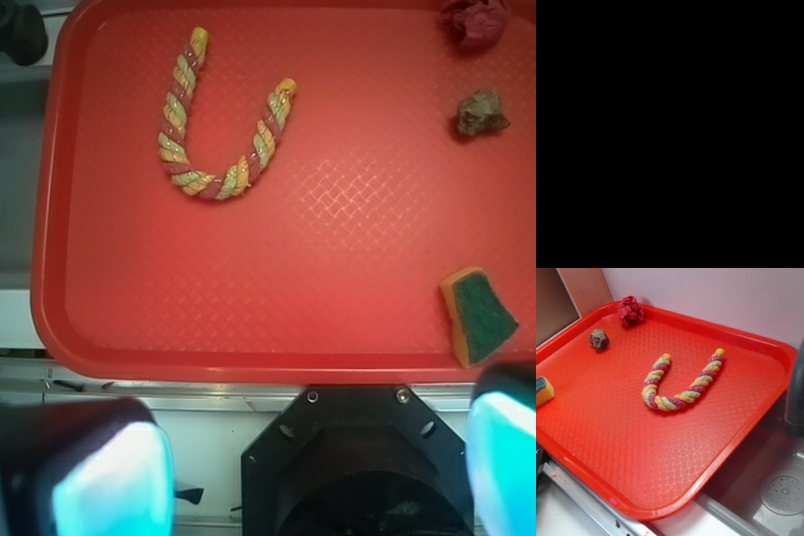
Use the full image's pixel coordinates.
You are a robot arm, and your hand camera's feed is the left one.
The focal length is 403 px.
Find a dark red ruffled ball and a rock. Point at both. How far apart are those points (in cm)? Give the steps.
Dark red ruffled ball: pixel (477, 14), depth ~ 28.5 cm
Rock: pixel (480, 113), depth ~ 28.0 cm
Difference across the image ~ 7.8 cm
Depth difference = 28.5 - 28.0 = 0.5 cm
Total distance = sqrt(difference across the image**2 + depth difference**2) = sqrt(7.8**2 + 0.5**2) = 7.8 cm
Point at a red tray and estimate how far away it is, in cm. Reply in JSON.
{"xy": [318, 316], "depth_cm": 28.4}
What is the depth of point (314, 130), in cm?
29.6
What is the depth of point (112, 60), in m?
0.30
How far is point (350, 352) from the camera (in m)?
0.28
